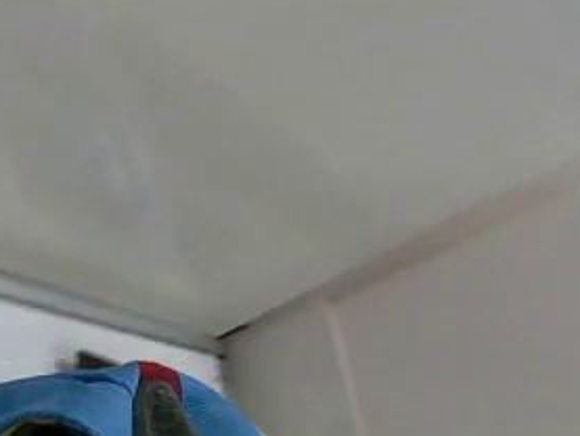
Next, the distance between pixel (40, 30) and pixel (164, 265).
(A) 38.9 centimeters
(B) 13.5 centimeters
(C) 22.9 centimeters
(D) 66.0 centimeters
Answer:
(A)
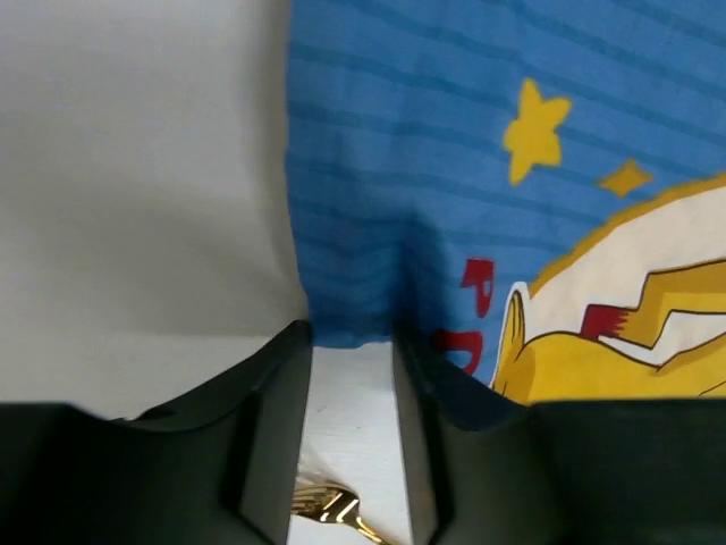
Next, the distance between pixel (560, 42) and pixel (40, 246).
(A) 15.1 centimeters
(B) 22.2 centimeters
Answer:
(A)
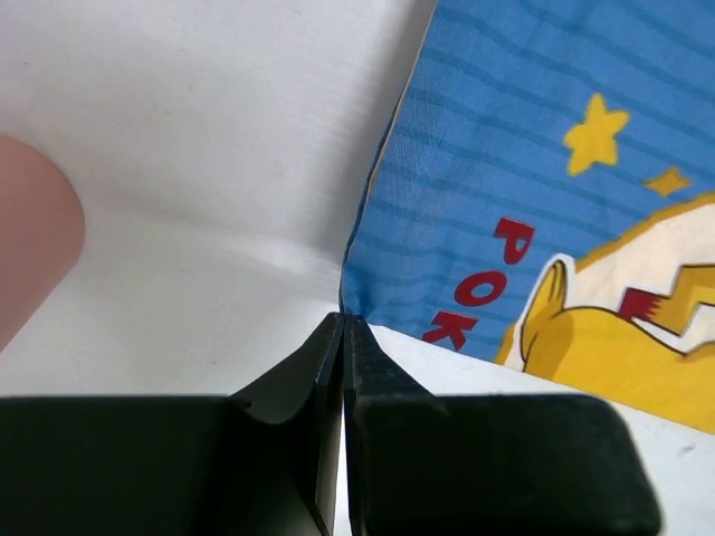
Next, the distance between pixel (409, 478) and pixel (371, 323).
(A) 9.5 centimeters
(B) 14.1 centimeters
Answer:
(B)
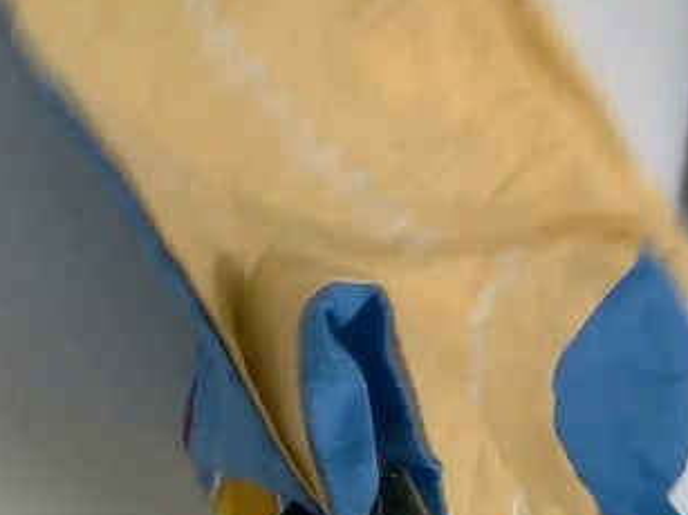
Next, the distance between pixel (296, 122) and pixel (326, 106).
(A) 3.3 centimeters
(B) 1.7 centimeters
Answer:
(B)
